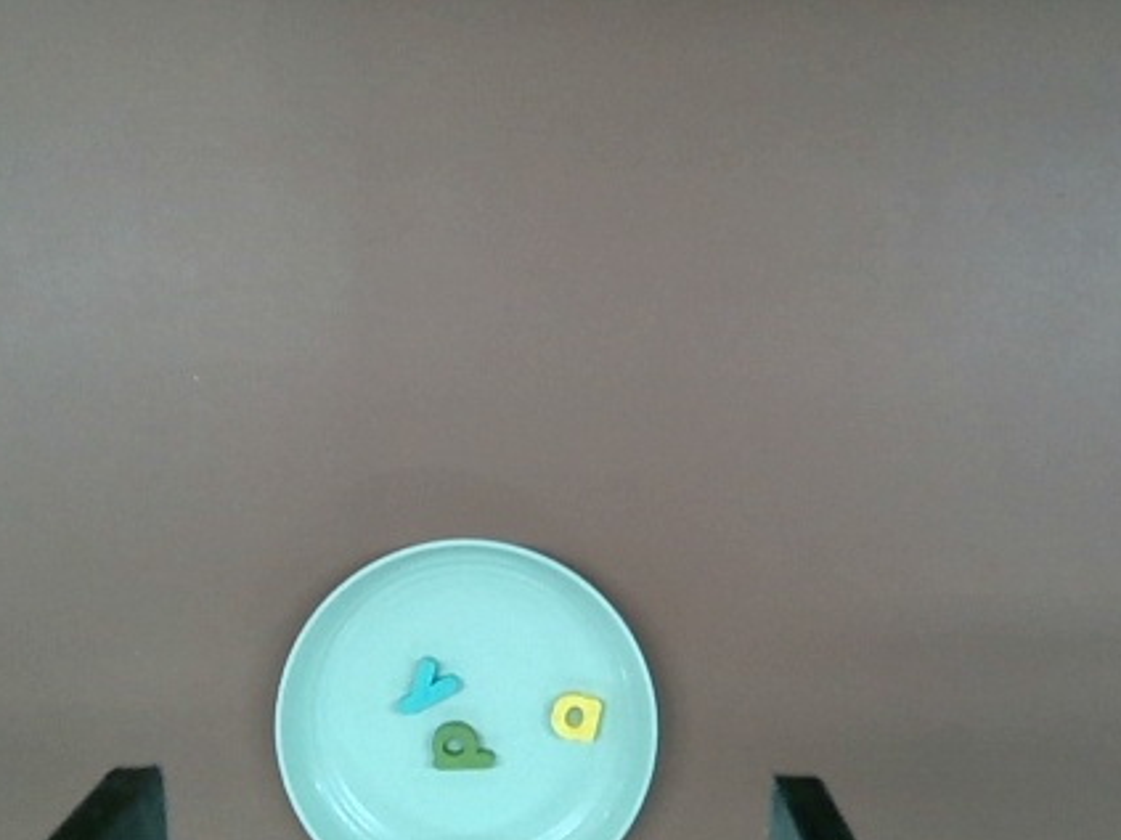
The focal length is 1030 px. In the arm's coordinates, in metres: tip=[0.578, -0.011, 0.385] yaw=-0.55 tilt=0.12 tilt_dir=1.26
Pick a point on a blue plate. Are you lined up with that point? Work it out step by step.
Blue plate: pixel (465, 724)
Going straight down, the gripper lands at: (538, 538)
Offset right in the picture ~ -0.040 m
Offset up in the picture ~ -0.099 m
Picture right, in the arm's axes = (cos(yaw), sin(yaw)) = (cos(-0.55), sin(-0.55)) = (0.853, -0.523)
Picture up, in the arm's axes = (-sin(yaw), cos(yaw)) = (0.523, 0.853)
Move = offset right * picture right + offset up * picture up = -0.040 * (0.853, -0.523) + (-0.099) * (0.523, 0.853) = (-0.086, -0.064) m
Goal = tip + move = (0.578, -0.011) + (-0.086, -0.064) = (0.492, -0.075) m
Length of the move = sqrt((-0.086)**2 + (-0.064)**2) = 0.107 m
Lined up (within 0.02 m)? 0.107 >= 0.02, so no
